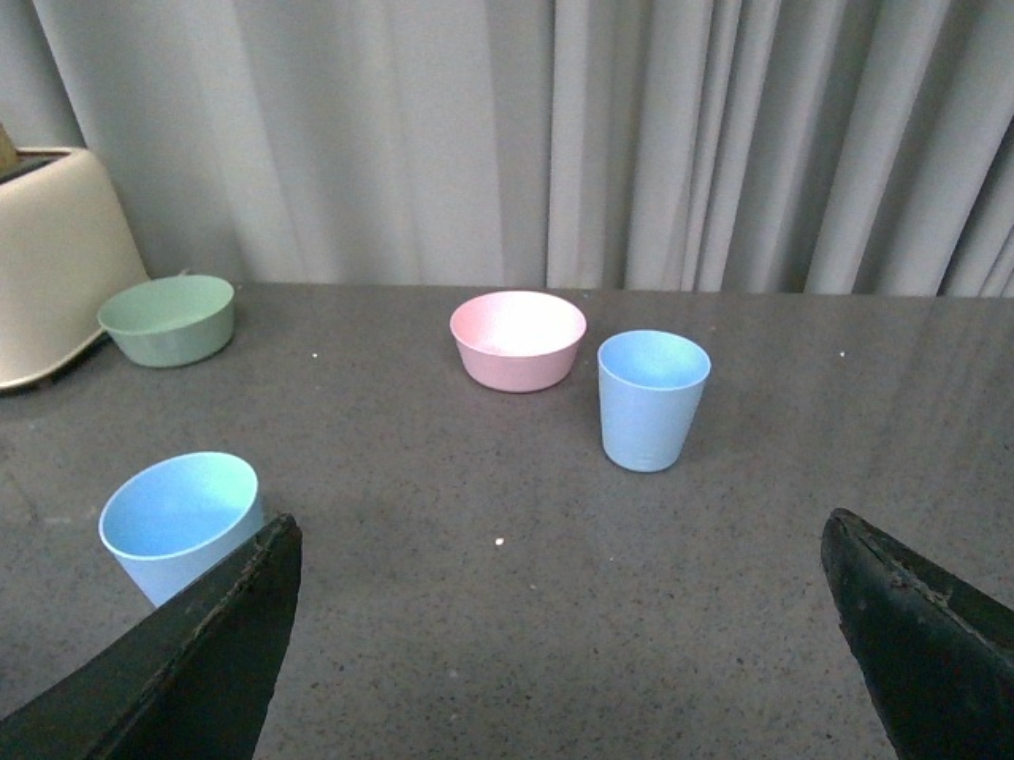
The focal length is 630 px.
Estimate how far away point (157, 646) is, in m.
0.069
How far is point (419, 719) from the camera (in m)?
0.311
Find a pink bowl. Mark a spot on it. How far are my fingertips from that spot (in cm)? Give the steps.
Where the fingertips would meet: pixel (556, 529), depth ≈ 10.0 cm
Pink bowl: pixel (518, 336), depth ≈ 62.5 cm
Forward = object depth - fingertip depth = 62.5 - 10.0 = 52.5 cm
Right of the fingertips ≈ 0.3 cm
Down from the fingertips ≈ -7.3 cm
Total distance = √(forward² + right² + down²) = √(52.5² + 0.3² + (-7.3)²) = 53.0 cm
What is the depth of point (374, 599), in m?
0.372
